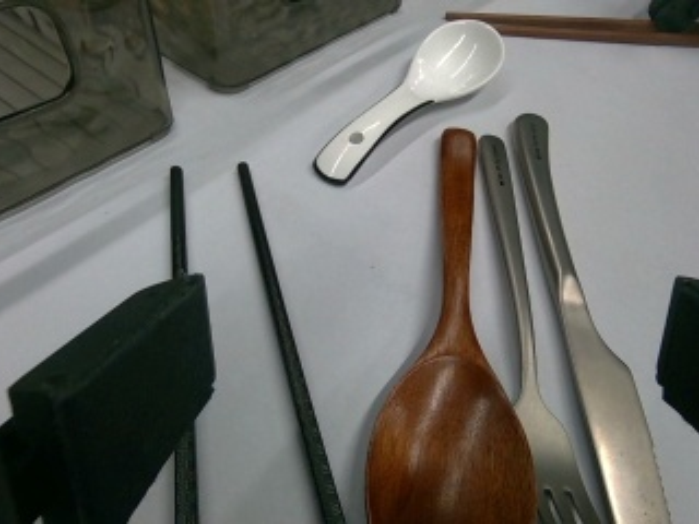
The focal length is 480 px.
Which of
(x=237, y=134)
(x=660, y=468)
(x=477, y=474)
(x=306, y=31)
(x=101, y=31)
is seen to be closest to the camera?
(x=477, y=474)

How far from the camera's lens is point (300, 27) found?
0.758ft

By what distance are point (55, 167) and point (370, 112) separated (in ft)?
0.388

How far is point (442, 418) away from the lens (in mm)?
121

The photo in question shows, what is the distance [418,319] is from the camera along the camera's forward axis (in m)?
0.158

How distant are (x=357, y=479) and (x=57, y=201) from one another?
0.451ft

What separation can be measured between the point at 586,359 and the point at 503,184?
8.3 cm

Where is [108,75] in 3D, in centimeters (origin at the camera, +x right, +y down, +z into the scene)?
(-8.0, -6.2, 16.5)

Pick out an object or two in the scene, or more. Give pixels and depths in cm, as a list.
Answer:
- white spoon (418, 92): 21.9 cm
- black chopstick (282, 337): 14.6 cm
- wooden spoon (455, 437): 11.7 cm
- knife (573, 328): 15.6 cm
- fork (525, 372): 14.5 cm

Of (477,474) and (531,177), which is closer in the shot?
(477,474)

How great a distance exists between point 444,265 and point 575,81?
18.3cm

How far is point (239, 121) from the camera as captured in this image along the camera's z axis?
0.693 feet

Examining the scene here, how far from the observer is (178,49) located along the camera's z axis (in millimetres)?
221

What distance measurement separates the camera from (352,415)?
13.6cm

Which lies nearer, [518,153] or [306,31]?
[518,153]

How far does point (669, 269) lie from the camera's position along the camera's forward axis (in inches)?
7.24

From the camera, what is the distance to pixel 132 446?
0.067 meters

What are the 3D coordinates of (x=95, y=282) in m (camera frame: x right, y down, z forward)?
(-0.079, 0.006, 0.155)
